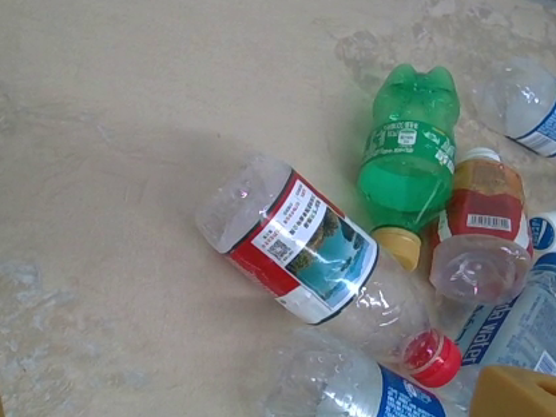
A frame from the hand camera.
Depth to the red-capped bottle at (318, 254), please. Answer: 10.6 inches
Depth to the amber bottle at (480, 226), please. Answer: 12.7 inches
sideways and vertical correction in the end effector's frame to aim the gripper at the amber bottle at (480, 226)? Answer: Right: 6.1 inches, down: 3.3 inches
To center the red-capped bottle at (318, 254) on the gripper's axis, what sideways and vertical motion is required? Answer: Right: 1.8 inches, down: 2.8 inches
